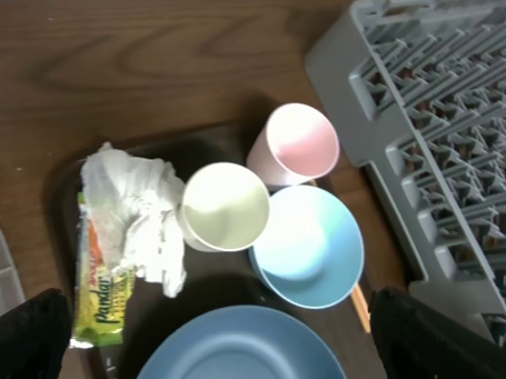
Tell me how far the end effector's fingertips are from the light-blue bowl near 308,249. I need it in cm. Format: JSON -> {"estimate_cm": 32.0}
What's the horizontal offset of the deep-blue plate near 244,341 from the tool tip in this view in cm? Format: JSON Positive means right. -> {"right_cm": 2.5}
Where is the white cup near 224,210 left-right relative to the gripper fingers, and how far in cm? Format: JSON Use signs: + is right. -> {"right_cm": 0.6}
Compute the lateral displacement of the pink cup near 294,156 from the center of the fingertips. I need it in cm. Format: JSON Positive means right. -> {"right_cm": 8.1}
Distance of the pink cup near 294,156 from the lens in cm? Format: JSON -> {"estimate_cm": 38.6}
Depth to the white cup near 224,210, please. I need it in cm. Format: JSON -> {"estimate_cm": 31.5}
